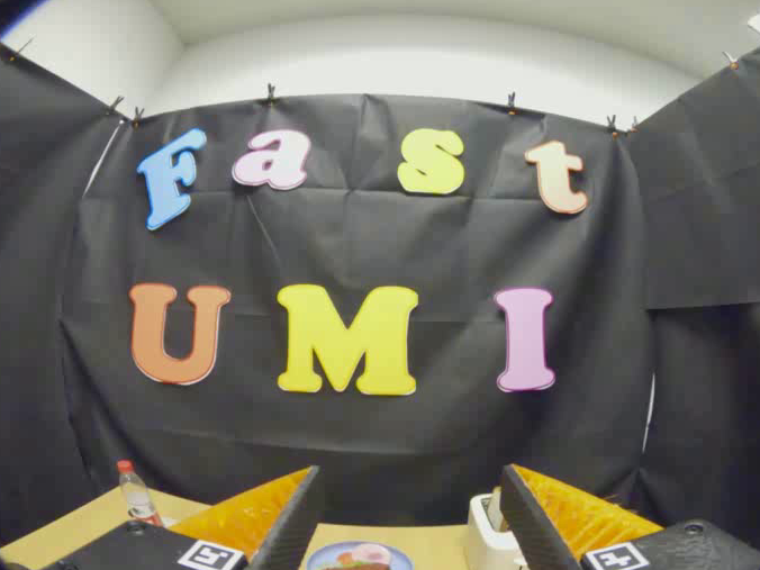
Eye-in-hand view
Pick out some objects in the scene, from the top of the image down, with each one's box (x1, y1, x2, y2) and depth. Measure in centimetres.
yellow letter: [397, 128, 464, 194]; 97.6 cm
blue letter: [137, 128, 207, 230]; 83.6 cm
pink letter: [232, 130, 311, 190]; 89.8 cm
orange letter: [525, 141, 588, 215]; 103.0 cm
orange letter: [129, 283, 230, 384]; 78.2 cm
yellow letter: [278, 284, 418, 396]; 87.8 cm
pink letter: [494, 288, 555, 392]; 90.4 cm

